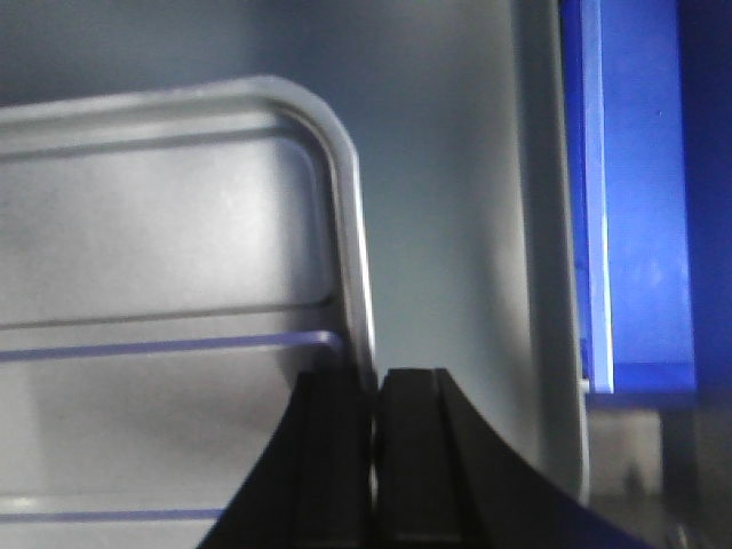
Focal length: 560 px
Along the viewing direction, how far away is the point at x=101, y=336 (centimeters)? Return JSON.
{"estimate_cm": 12.7}

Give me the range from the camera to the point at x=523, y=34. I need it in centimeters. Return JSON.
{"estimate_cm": 21.0}

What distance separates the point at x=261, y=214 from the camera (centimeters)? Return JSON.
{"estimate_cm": 11.9}

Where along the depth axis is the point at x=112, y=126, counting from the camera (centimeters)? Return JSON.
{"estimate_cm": 11.8}

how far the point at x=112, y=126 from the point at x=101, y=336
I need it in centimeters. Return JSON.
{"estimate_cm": 4.6}

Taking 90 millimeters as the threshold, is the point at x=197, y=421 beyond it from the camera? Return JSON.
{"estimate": true}

